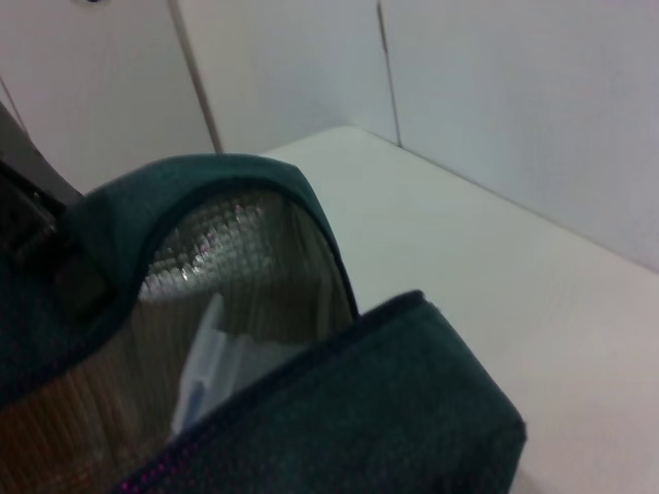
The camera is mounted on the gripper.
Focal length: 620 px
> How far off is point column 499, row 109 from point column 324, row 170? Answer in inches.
It's about 9.1 in.
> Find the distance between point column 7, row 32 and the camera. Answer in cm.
I'd estimate 117.6 cm.
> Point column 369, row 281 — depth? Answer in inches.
The depth is 19.1 in.
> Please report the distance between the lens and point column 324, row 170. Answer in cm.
Looks like 67.9 cm.
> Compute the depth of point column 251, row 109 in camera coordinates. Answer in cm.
It's 103.8 cm away.
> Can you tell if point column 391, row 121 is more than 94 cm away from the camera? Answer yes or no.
no
